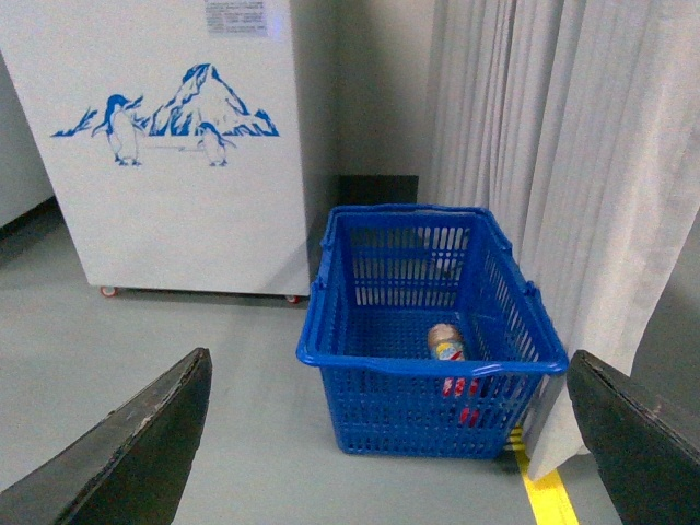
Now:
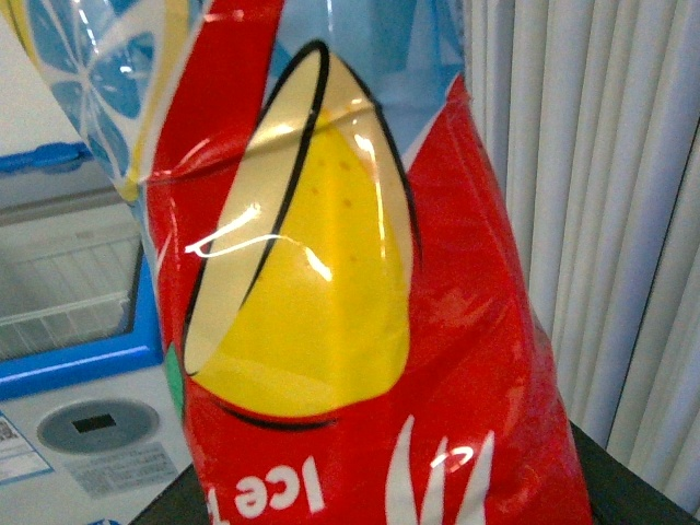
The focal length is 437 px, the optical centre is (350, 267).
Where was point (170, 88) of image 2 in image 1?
out of view
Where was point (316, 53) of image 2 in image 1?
out of view
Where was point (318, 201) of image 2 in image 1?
out of view
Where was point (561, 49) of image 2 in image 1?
out of view
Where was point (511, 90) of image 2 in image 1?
out of view
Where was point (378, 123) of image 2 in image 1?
out of view
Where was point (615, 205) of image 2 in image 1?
out of view
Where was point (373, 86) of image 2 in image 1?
out of view
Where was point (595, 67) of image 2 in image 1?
out of view
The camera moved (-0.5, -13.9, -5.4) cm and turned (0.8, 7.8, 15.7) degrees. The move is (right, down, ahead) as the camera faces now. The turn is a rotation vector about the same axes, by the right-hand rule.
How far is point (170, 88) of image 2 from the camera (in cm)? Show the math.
Match in image 1: out of view, so can't triangulate
Estimated depth ≈ 6.0 cm
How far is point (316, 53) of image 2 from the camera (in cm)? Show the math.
Match in image 1: out of view, so can't triangulate
Estimated depth ≈ 5.8 cm
